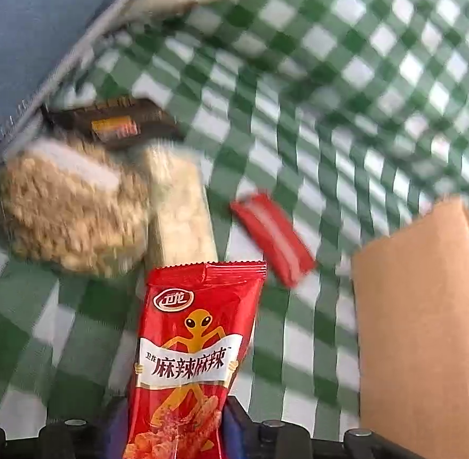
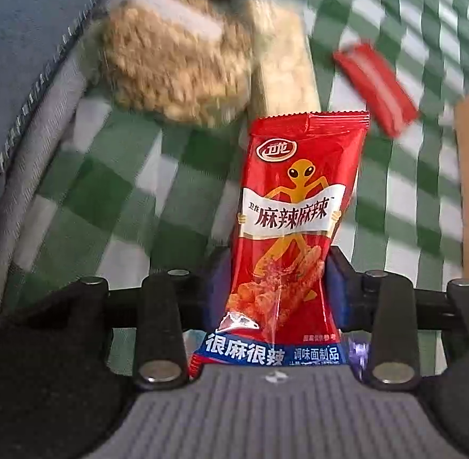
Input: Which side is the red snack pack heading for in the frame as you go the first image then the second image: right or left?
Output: Right
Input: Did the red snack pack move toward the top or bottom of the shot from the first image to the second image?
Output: Top
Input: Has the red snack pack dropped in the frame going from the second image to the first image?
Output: Yes
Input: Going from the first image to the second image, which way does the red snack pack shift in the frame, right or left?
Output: Right
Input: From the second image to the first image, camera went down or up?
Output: Up
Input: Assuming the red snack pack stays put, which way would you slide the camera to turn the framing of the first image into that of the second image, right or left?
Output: Left
